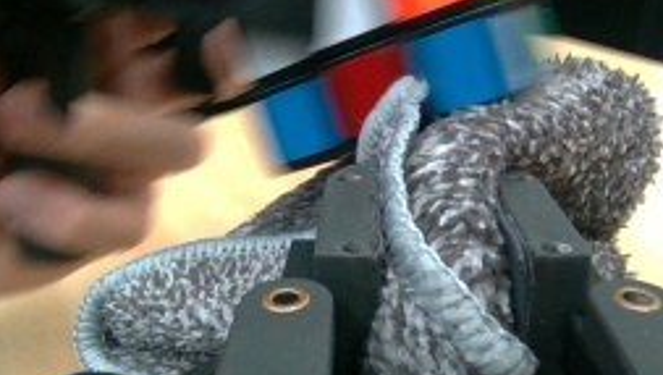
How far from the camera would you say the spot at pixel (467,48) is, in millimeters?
129
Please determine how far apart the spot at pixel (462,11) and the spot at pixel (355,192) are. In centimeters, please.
6.3
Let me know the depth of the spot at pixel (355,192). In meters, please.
0.089
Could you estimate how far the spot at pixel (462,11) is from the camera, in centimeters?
12.8
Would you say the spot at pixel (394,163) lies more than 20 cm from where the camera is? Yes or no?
No
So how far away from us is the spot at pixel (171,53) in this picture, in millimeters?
192
